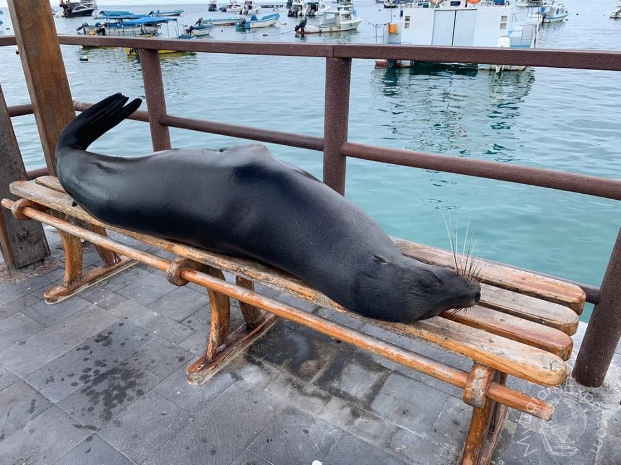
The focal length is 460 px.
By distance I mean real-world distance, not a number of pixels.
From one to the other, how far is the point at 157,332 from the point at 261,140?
4.33 ft

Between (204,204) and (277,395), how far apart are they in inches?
37.0

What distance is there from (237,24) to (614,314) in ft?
193

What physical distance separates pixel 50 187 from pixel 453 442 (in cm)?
277

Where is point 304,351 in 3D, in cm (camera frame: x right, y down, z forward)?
(-3, 63, 243)

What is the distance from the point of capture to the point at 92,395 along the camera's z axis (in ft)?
7.15

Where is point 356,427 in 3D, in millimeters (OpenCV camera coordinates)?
(194, 829, 1958)

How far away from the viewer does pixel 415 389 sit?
216 cm

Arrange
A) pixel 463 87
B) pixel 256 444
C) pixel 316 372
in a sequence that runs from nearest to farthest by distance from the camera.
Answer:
pixel 256 444
pixel 316 372
pixel 463 87

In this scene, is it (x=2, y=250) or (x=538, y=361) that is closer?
(x=538, y=361)

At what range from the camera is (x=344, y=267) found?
5.26 feet

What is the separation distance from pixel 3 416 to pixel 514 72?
2763 cm

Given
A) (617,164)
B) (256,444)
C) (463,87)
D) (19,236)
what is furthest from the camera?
(463,87)

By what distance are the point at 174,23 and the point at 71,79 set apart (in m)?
44.7

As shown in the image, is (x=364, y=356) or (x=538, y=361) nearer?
(x=538, y=361)

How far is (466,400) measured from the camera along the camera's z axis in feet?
4.78

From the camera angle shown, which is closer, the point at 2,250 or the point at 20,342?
the point at 20,342

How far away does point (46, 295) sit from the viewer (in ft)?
9.57

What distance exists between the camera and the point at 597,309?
6.81 ft

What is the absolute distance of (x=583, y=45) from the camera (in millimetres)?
34594

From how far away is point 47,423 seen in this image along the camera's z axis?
2.02 meters

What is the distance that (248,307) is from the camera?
8.13ft

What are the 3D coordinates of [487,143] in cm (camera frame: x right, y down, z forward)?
(548, -275, 1428)
